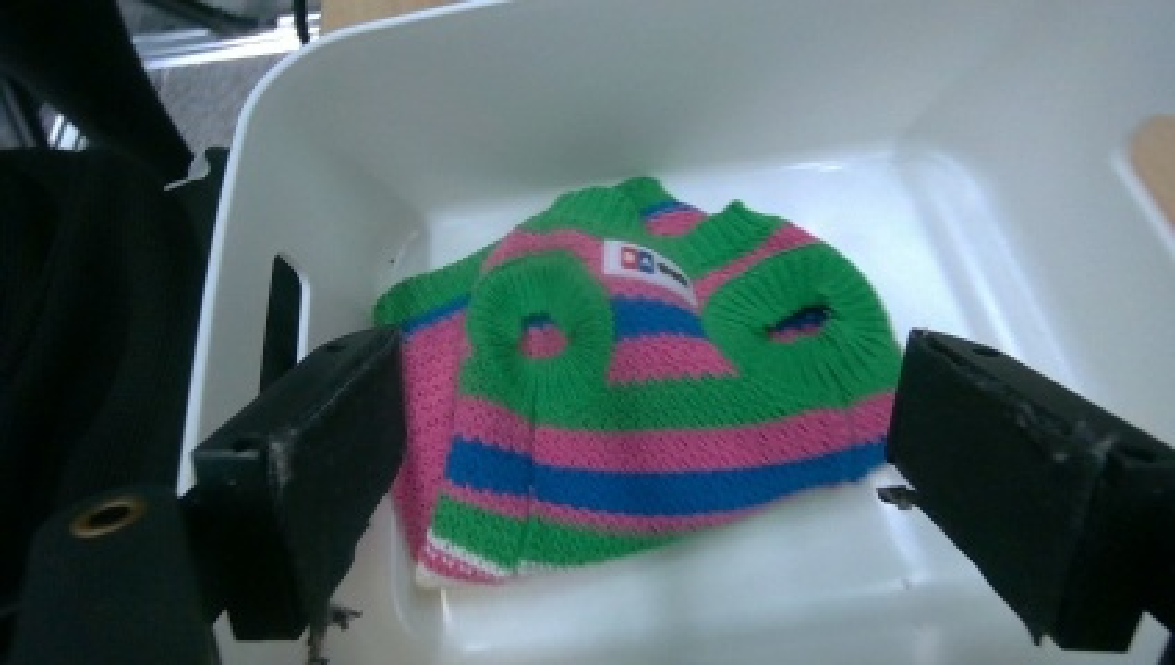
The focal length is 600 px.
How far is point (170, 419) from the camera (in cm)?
24.6
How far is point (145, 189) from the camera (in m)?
0.302
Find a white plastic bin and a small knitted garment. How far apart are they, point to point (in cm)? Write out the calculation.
White plastic bin: pixel (915, 123), depth ≈ 25.5 cm
Small knitted garment: pixel (649, 350), depth ≈ 19.6 cm
Gap across the image ≈ 15.3 cm
Depth gap = 25.5 − 19.6 = 5.9 cm
Straight-line distance = √(gap across the image² + depth gap²) = √(15.3² + 5.9²) = 16.4 cm
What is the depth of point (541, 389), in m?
0.214
